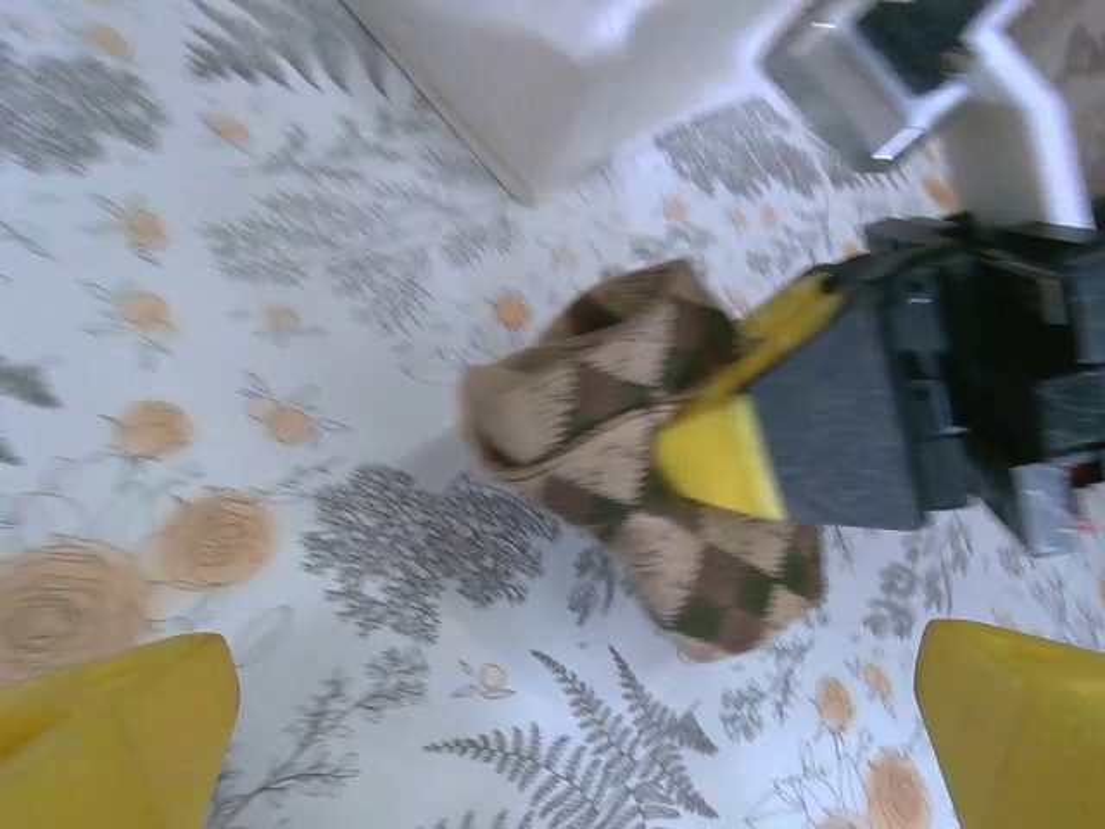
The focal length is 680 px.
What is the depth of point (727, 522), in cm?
17.9
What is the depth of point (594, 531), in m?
0.172
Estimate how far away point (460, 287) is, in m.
0.277
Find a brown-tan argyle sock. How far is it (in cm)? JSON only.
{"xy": [561, 418], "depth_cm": 16.2}
